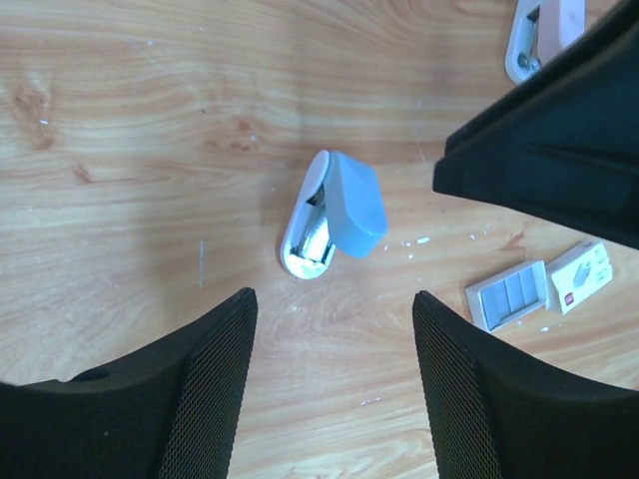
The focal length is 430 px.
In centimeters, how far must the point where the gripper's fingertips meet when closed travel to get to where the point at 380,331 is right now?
11.8

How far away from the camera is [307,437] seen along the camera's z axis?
243 millimetres

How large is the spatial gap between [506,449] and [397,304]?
0.195 metres

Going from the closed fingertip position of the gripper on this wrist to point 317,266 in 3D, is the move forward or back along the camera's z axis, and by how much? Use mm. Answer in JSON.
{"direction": "forward", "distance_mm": 81}

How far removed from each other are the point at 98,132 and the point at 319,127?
0.109m

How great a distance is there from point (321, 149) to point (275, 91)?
0.128 feet

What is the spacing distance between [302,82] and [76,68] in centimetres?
10.6

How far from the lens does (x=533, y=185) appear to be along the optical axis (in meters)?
0.150

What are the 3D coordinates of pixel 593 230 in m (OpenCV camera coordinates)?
(0.092, -0.003, 0.140)

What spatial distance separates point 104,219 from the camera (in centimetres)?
20.2

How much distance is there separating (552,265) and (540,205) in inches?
6.79

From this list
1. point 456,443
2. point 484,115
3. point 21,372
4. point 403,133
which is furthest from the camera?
point 403,133

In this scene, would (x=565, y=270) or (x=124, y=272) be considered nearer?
(x=124, y=272)

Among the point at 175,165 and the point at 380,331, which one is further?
the point at 380,331

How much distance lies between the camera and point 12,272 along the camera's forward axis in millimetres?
191

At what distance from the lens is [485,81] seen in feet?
0.909

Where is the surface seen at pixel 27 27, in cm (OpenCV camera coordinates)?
(-12.5, -9.1, 18.9)

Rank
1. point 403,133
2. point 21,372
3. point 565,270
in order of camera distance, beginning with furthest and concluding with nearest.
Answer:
point 565,270, point 403,133, point 21,372

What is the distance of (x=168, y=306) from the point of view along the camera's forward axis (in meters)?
0.214

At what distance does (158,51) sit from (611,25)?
0.189m

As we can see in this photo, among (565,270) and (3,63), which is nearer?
(3,63)

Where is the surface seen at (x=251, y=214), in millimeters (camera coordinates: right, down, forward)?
(-35, -13, 227)

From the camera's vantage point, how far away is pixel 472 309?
0.905ft

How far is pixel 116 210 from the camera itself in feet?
0.670

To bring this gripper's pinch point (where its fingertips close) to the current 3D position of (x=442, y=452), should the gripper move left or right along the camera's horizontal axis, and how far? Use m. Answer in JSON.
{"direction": "right", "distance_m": 0.027}

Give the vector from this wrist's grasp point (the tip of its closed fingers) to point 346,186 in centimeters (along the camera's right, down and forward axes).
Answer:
(0.7, -4.4, 4.2)

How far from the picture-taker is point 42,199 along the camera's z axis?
7.61 inches
